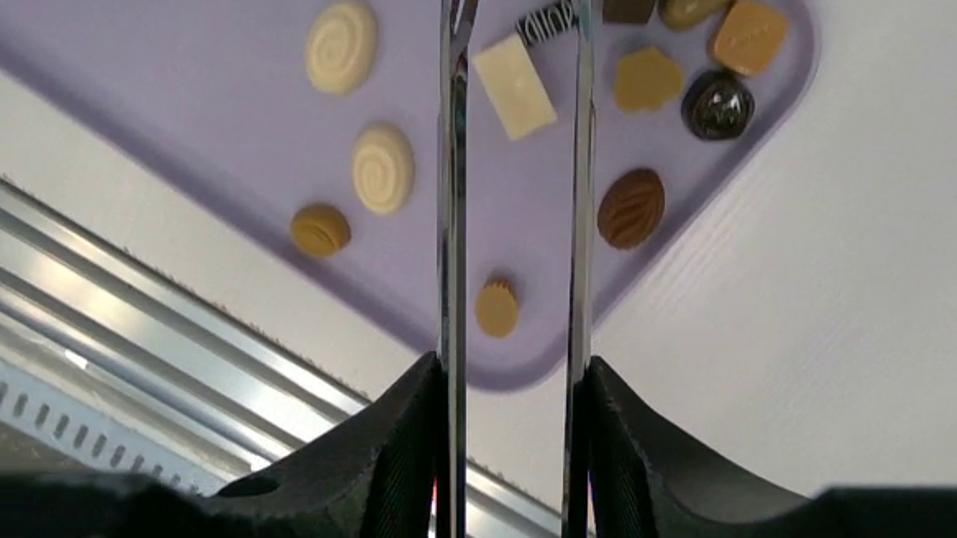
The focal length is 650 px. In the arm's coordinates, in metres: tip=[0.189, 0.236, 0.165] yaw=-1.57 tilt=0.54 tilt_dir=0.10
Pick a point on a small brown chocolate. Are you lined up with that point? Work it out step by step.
Small brown chocolate: pixel (632, 204)
Spot straight below the gripper: (538, 222)
Error right in the image: about 0.039 m
Error up in the image: about 0.012 m
Image right, in the arm's axes = (cos(yaw), sin(yaw)) = (cos(-1.57), sin(-1.57)) = (0.001, -1.000)
Image up, in the arm's axes = (-sin(yaw), cos(yaw)) = (1.000, 0.001)
Move = error right * image right + error up * image up = 0.039 * (0.001, -1.000) + 0.012 * (1.000, 0.001) = (0.012, -0.039) m
Target = tip + move = (0.189, 0.236) + (0.012, -0.039) = (0.201, 0.197) m
Distance to move = sqrt(0.012^2 + (-0.039)^2) = 0.041 m
Lined up (within 0.02 m)? 0.041 >= 0.02, so no
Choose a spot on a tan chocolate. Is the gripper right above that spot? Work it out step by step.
Tan chocolate: pixel (749, 36)
Spot straight below the gripper: (538, 222)
Error right in the image: about 0.080 m
Error up in the image: about 0.078 m
Image right, in the arm's axes = (cos(yaw), sin(yaw)) = (cos(-1.57), sin(-1.57)) = (0.001, -1.000)
Image up, in the arm's axes = (-sin(yaw), cos(yaw)) = (1.000, 0.001)
Move = error right * image right + error up * image up = 0.080 * (0.001, -1.000) + 0.078 * (1.000, 0.001) = (0.078, -0.080) m
Target = tip + move = (0.189, 0.236) + (0.078, -0.080) = (0.267, 0.156) m
Distance to move = sqrt(0.078^2 + (-0.080)^2) = 0.112 m
Lined up (within 0.02 m)? 0.112 >= 0.02, so no
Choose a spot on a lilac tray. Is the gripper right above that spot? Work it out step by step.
Lilac tray: pixel (166, 43)
Spot straight below the gripper: (538, 222)
Error right in the image: about -0.155 m
Error up in the image: about 0.075 m
Image right, in the arm's axes = (cos(yaw), sin(yaw)) = (cos(-1.57), sin(-1.57)) = (0.001, -1.000)
Image up, in the arm's axes = (-sin(yaw), cos(yaw)) = (1.000, 0.001)
Move = error right * image right + error up * image up = -0.155 * (0.001, -1.000) + 0.075 * (1.000, 0.001) = (0.075, 0.155) m
Target = tip + move = (0.189, 0.236) + (0.075, 0.155) = (0.264, 0.391) m
Distance to move = sqrt(0.075^2 + 0.155^2) = 0.172 m
Lined up (within 0.02 m)? 0.172 >= 0.02, so no
